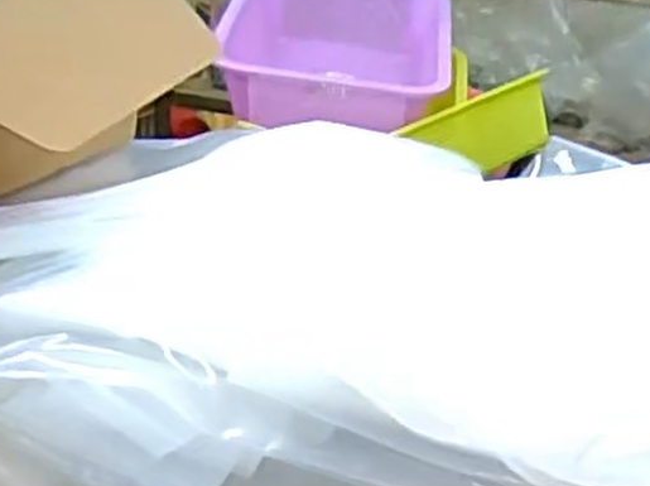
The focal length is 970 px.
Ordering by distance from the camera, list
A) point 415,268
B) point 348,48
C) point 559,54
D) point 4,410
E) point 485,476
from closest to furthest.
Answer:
1. point 485,476
2. point 4,410
3. point 415,268
4. point 348,48
5. point 559,54

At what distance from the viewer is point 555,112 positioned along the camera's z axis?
7.107ft

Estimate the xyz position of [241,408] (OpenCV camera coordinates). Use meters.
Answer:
(-0.027, 0.053, 0.311)

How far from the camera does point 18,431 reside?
1.099 feet

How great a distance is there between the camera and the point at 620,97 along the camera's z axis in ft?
6.340

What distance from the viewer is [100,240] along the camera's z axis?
43.6 cm

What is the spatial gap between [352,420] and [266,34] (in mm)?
820

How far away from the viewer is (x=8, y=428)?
0.336m

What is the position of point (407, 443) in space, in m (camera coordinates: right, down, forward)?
(0.026, 0.065, 0.312)

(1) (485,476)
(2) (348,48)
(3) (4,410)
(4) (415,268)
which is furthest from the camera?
(2) (348,48)

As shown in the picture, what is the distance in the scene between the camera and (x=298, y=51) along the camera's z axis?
1.081 metres

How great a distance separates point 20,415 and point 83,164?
0.917 feet

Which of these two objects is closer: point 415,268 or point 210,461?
point 210,461

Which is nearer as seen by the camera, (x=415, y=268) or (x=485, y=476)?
(x=485, y=476)

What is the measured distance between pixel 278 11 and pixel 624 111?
41.50 inches

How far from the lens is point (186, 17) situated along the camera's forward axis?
58.4 cm

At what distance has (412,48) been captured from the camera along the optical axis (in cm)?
111.7

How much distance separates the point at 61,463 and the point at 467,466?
136 mm

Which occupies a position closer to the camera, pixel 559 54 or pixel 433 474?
pixel 433 474

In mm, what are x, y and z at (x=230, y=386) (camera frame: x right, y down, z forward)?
(-30, 46, 313)

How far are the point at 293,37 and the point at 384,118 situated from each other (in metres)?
0.236

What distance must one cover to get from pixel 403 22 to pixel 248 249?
751 millimetres

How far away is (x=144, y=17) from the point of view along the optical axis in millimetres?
558
